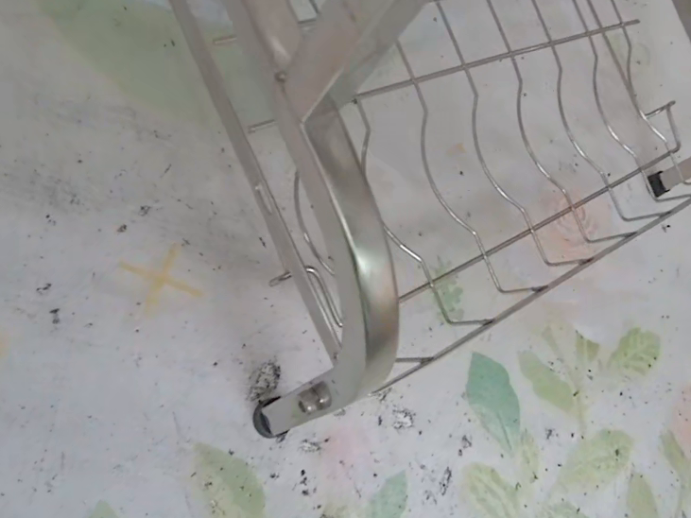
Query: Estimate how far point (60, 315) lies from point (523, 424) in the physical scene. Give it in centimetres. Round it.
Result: 22 centimetres
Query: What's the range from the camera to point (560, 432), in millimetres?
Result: 340 millimetres
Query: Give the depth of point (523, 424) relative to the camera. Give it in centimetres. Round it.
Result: 33 centimetres
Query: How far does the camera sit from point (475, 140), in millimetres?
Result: 369 millimetres
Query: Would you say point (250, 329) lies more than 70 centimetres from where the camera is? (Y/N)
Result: N
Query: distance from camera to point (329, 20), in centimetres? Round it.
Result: 14 centimetres
